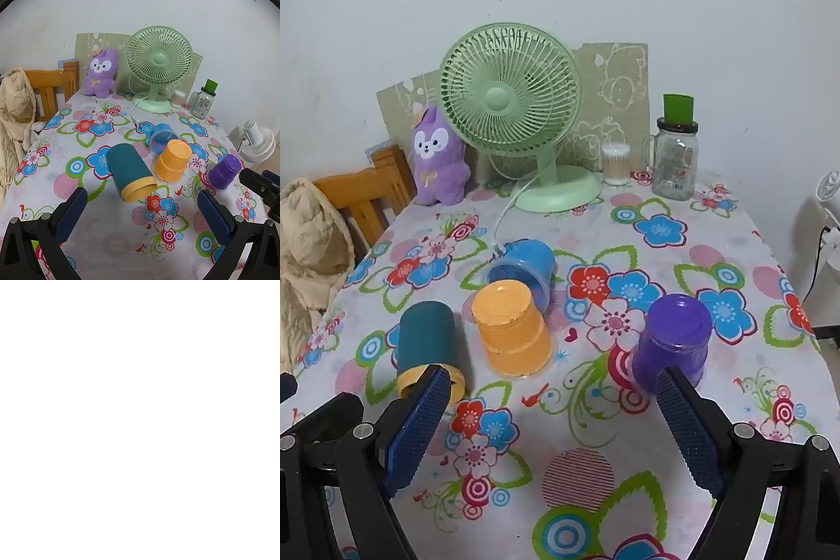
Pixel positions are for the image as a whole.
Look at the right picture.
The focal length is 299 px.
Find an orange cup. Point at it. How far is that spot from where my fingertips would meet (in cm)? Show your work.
Where the fingertips would meet: at (554, 370), depth ≈ 12.9 cm
Orange cup: at (512, 331), depth ≈ 24.2 cm
Forward = object depth − fingertip depth = 24.2 − 12.9 = 11.3 cm
Right of the fingertips ≈ -3.4 cm
Down from the fingertips ≈ -0.1 cm
Straight-line distance = √(forward² + right² + down²) = √(11.3² + (-3.4)² + (-0.1)²) = 11.8 cm
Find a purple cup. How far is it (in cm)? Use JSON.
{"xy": [674, 341], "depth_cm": 20.1}
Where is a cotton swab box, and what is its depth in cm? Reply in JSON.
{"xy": [615, 164], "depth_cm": 52.4}
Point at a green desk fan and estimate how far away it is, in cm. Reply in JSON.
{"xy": [516, 113], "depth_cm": 35.5}
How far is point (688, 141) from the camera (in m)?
0.41
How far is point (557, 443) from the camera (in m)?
0.23
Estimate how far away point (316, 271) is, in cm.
62.5
